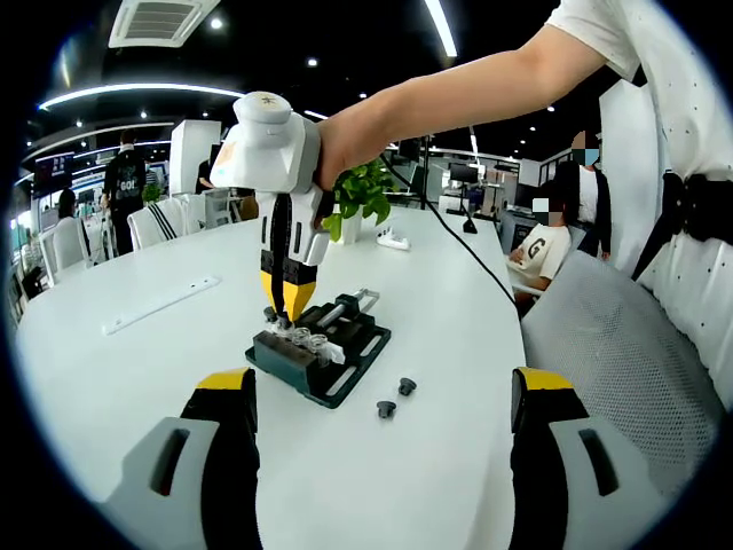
What depth does the camera see the green potted plant at (x=361, y=189) at? Roughly is fine. 27 in
how far apart the surface at (x=320, y=241) and the green potted plant at (x=361, y=189)
Roughly is fine. 21 in
Work out how far the surface at (x=308, y=342) is from the camera's viewpoint. Roughly is fine. 9 in
distance from camera to the surface at (x=320, y=241)? Roughly is fine. 8 in
between the surface at (x=442, y=319) and the surface at (x=357, y=342) which is further from camera the surface at (x=442, y=319)
Could you work out the distance between the surface at (x=442, y=319) and the surface at (x=215, y=107)? Roughly is fine. 232 in
What distance is the surface at (x=215, y=107) from the camera at? Roughly is fine. 134 in
